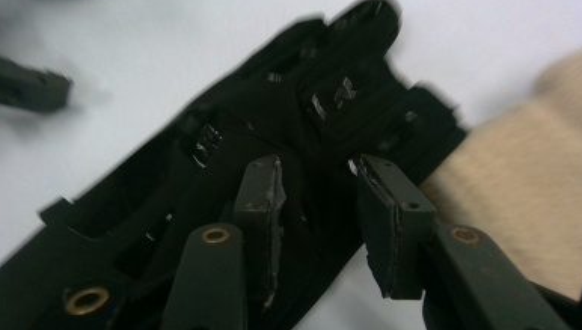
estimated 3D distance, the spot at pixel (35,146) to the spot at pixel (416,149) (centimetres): 17.1
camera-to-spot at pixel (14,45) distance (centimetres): 18.9
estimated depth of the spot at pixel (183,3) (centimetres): 19.2
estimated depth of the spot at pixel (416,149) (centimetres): 10.2
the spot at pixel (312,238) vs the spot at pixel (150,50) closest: spot at pixel (312,238)
